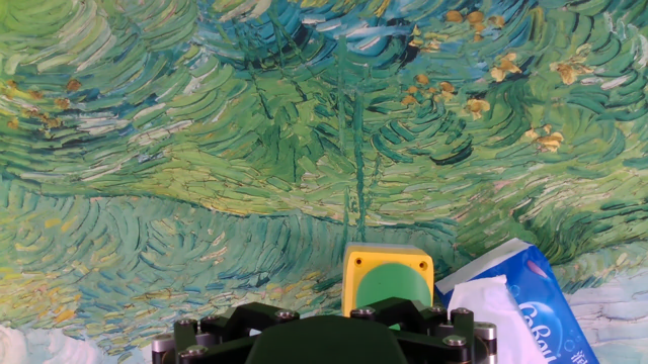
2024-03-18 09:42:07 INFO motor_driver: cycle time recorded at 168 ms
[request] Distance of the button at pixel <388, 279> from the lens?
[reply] 14 inches
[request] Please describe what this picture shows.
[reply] The picture shows a dark gripper above a surface printed with a swirling, painterly landscape, on which lie a yellow block-shaped object with a round green top and a blue and white packet.
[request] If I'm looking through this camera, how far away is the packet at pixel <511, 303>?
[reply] 15 inches
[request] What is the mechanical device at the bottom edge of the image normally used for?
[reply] It is a gripper, which is normally used for grasping and moving objects.
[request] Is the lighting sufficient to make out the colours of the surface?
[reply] Yes, the scene is lit well enough for the colours of the surface to be seen clearly.
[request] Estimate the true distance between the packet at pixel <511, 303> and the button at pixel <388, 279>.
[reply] 5 inches
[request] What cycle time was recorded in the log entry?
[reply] 168 ms
